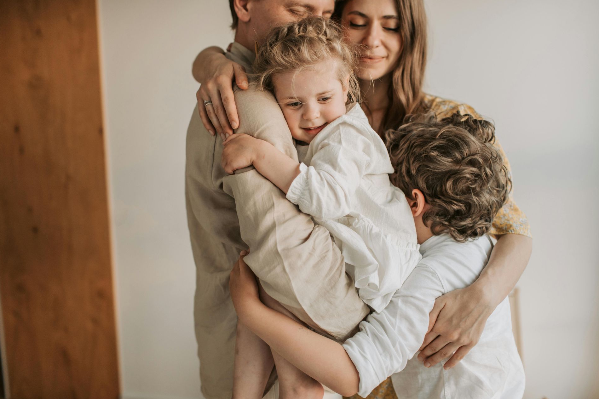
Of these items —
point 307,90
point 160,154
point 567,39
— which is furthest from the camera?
point 160,154

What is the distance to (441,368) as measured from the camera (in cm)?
115

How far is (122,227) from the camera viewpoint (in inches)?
109

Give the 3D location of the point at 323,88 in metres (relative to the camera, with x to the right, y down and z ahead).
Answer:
(0.06, -0.28, 1.11)

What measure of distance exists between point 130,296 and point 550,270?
2495 mm

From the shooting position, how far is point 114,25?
256 centimetres

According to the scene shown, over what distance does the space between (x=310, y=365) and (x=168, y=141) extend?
1.94 meters

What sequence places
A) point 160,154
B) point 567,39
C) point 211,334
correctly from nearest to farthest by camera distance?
point 211,334 < point 567,39 < point 160,154

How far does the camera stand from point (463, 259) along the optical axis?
118cm

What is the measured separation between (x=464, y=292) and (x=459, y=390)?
262mm

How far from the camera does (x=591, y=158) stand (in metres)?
2.17

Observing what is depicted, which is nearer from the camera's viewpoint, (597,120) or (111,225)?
(597,120)

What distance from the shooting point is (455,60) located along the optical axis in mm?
2197

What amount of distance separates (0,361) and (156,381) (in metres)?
1.13

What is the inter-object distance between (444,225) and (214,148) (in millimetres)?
649

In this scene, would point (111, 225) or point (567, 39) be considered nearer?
point (567, 39)

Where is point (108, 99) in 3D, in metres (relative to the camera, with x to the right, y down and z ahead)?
(-1.15, -0.60, 2.62)

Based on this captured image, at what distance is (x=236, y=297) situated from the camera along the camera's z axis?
1058 mm

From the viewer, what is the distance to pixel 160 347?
9.41ft

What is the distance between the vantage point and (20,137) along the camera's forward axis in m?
2.70

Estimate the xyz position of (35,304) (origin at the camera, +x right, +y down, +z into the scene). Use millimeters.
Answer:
(-1745, 695, 2885)

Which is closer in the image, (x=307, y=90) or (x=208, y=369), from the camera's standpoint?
(x=307, y=90)

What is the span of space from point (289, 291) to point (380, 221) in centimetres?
30
